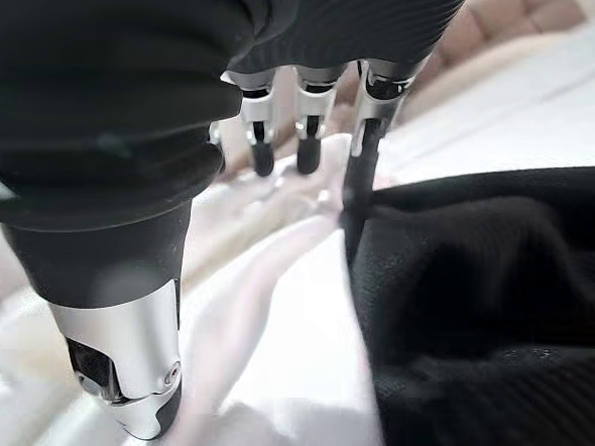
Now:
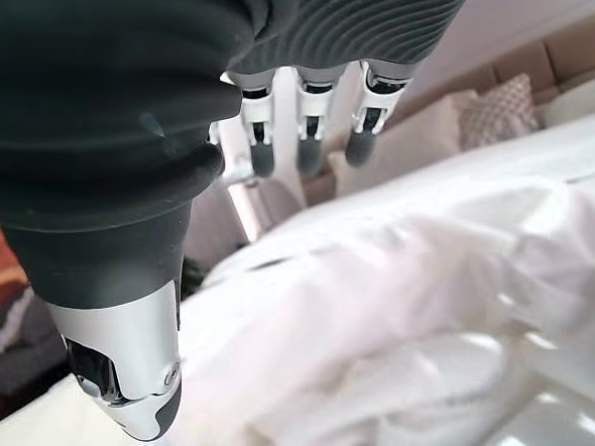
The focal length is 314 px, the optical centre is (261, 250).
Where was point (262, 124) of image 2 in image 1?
on the gripper
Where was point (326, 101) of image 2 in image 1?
on the gripper
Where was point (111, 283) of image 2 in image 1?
on the gripper
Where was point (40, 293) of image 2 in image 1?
on the gripper
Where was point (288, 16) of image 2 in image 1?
on the gripper
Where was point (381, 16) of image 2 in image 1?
on the gripper
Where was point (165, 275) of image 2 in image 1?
on the gripper
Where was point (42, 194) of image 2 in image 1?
on the gripper
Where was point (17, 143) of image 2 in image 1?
on the gripper
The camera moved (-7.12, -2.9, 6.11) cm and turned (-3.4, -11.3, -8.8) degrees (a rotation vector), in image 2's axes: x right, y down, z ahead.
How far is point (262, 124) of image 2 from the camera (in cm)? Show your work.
Same point in image 1: it moves with the camera, so can't triangulate
Estimated depth ≈ 15.4 cm
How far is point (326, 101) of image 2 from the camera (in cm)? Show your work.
Same point in image 1: it moves with the camera, so can't triangulate
Estimated depth ≈ 14.9 cm
